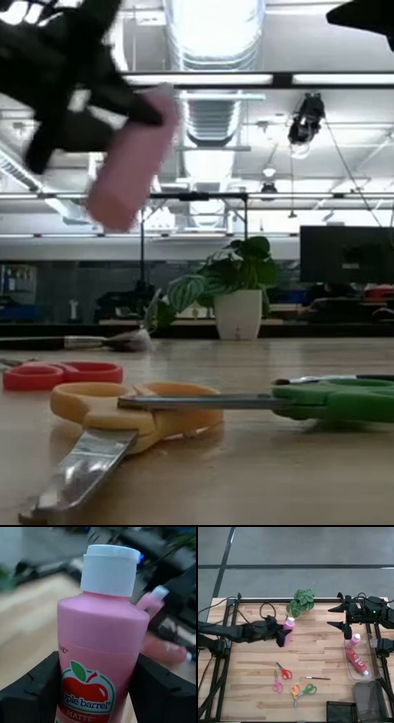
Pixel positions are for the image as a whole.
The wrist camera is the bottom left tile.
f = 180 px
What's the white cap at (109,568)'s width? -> 0.025 m
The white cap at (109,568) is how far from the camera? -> 0.076 m
